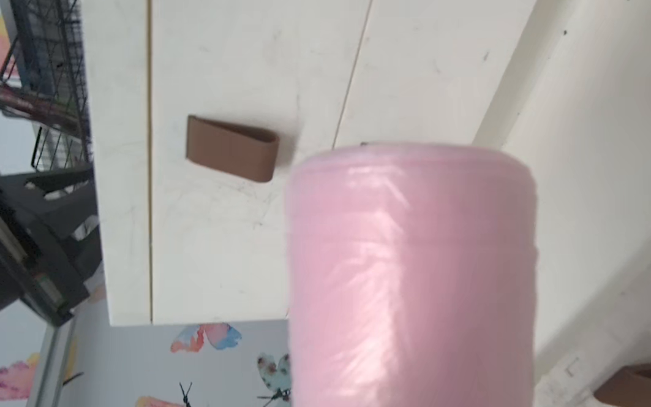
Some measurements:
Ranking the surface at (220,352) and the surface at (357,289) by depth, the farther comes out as the surface at (220,352).
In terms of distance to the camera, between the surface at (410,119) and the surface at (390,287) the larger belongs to the surface at (410,119).
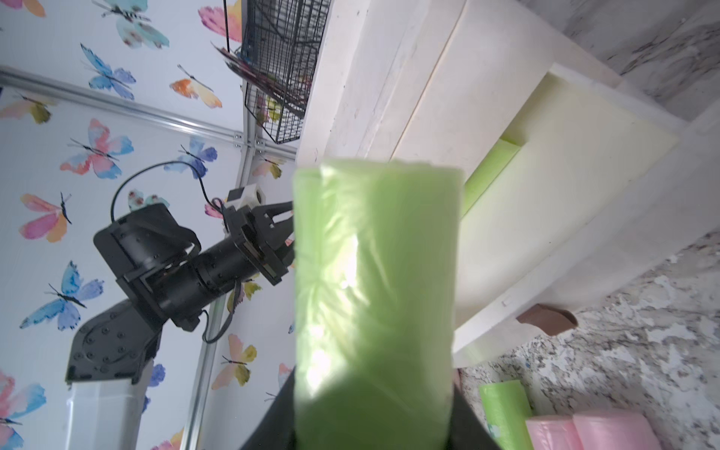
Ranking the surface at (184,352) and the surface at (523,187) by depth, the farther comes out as the surface at (184,352).
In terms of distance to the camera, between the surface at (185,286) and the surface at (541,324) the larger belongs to the surface at (185,286).
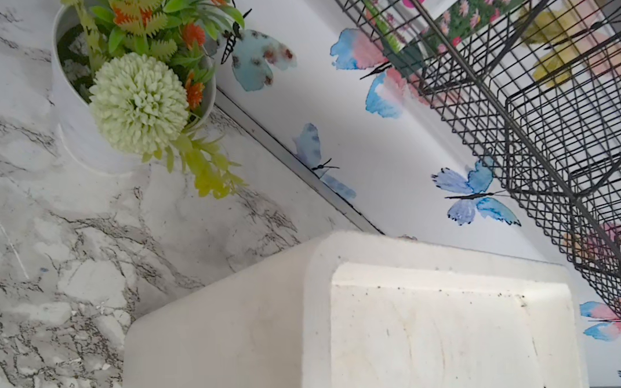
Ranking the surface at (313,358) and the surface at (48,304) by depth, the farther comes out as the surface at (48,304).
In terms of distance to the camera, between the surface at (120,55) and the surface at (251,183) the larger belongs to the surface at (251,183).
